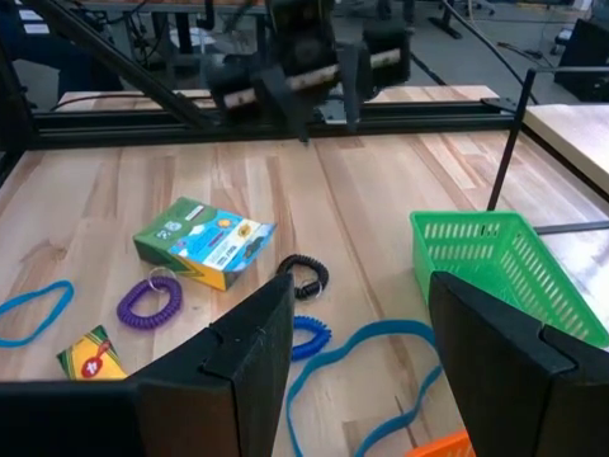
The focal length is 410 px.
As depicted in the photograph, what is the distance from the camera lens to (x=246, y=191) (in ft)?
1.631

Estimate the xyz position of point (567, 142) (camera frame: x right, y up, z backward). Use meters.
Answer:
(0.208, 0.068, -0.312)

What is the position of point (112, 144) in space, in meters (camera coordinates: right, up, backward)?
(-0.252, 0.111, -0.562)

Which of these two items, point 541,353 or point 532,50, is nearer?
point 541,353

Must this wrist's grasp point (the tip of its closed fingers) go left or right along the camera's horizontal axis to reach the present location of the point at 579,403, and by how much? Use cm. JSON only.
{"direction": "right", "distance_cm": 1.7}

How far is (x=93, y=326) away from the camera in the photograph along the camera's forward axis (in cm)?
34.5

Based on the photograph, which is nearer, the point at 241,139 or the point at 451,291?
the point at 451,291

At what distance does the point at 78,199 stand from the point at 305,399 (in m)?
0.341

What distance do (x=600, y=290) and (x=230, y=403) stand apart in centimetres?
44.6

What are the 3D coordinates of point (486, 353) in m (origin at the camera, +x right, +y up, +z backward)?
(0.034, -0.023, -0.074)

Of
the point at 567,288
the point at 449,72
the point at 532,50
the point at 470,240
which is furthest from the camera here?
the point at 532,50

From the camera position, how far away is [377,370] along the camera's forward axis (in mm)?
318

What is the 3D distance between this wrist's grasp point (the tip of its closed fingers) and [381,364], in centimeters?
23.6

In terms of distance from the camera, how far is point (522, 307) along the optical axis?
36.2 centimetres

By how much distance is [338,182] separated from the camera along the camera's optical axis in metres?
0.517

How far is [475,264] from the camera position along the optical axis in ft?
1.330

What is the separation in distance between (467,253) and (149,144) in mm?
429

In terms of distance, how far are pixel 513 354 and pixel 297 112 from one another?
0.314 meters

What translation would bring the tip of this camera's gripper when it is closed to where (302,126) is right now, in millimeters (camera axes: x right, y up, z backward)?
(-19, 105, -243)

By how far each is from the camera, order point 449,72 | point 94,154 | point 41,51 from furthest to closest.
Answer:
point 449,72, point 41,51, point 94,154

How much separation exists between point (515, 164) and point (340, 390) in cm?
43.1

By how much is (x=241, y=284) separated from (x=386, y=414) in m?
0.168

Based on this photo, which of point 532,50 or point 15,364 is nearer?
point 15,364

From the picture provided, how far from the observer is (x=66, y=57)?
1.406m

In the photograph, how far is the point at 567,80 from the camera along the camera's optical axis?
9.733 feet

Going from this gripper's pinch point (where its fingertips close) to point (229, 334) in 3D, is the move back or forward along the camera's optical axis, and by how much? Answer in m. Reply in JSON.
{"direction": "back", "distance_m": 0.035}

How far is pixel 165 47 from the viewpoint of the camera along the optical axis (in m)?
2.624
